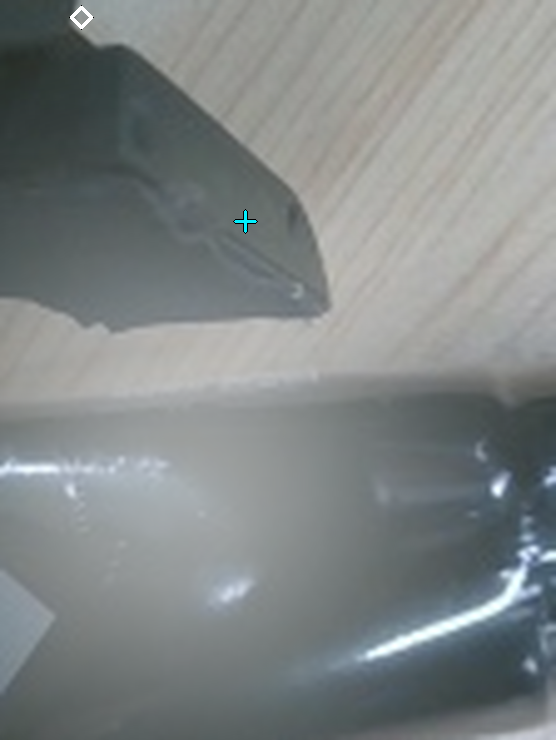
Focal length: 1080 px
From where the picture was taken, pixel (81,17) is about 5.7 in away.
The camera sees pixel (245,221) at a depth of 3.3 in.
